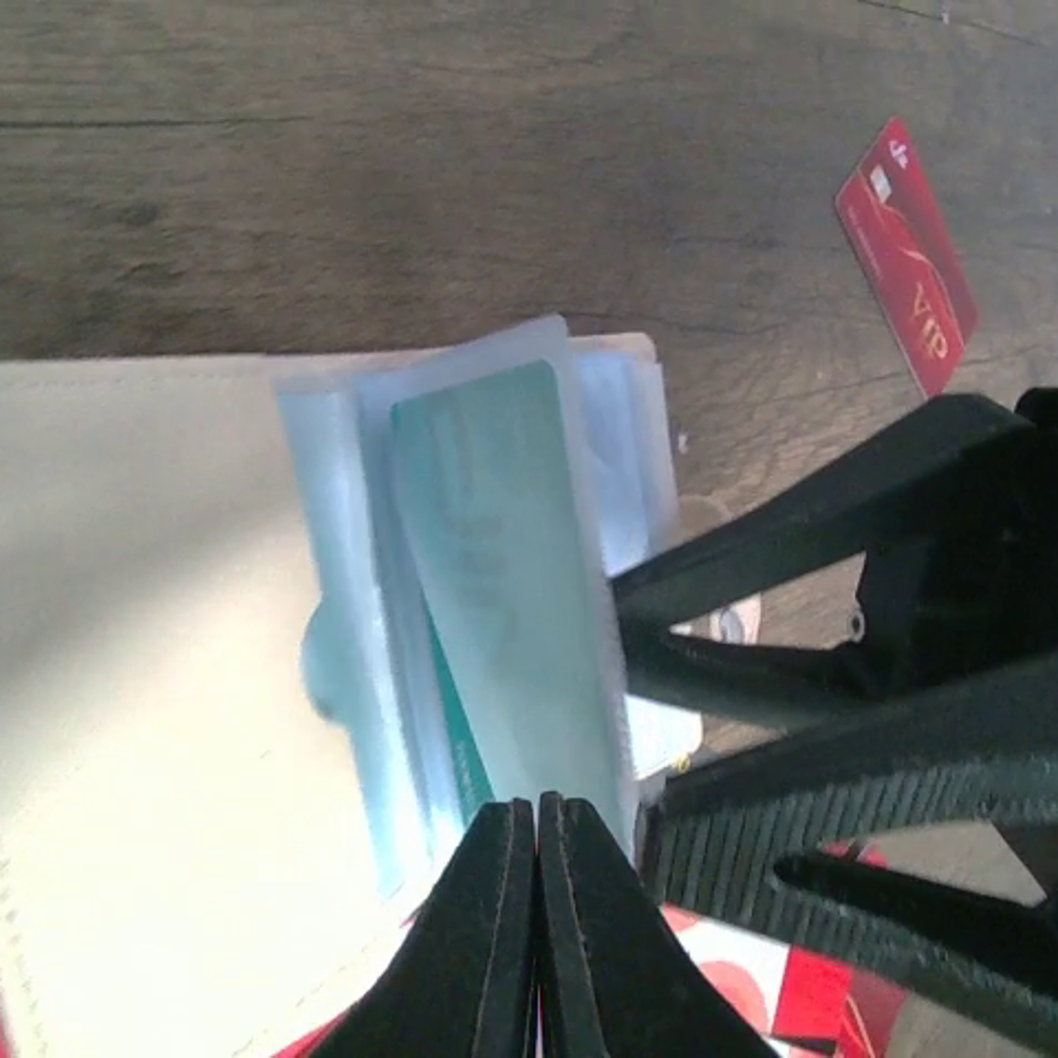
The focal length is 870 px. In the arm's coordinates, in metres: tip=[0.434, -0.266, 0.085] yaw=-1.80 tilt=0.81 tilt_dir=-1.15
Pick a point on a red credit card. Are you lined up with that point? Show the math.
Red credit card: at (887, 208)
Spot straight below the gripper: (278, 746)
Offset right in the image: about 0.208 m
Offset up in the image: about 0.146 m
Image right, in the arm's axes = (cos(yaw), sin(yaw)) = (cos(-1.80), sin(-1.80)) = (-0.227, -0.974)
Image up, in the arm's axes = (-sin(yaw), cos(yaw)) = (0.974, -0.227)
Move = offset right * image right + offset up * image up = 0.208 * (-0.227, -0.974) + 0.146 * (0.974, -0.227) = (0.095, -0.236) m
Target = tip + move = (0.434, -0.266) + (0.095, -0.236) = (0.529, -0.502) m
Distance to move = sqrt(0.095^2 + (-0.236)^2) = 0.254 m
Lined up (within 0.02 m)? 0.254 >= 0.02, so no
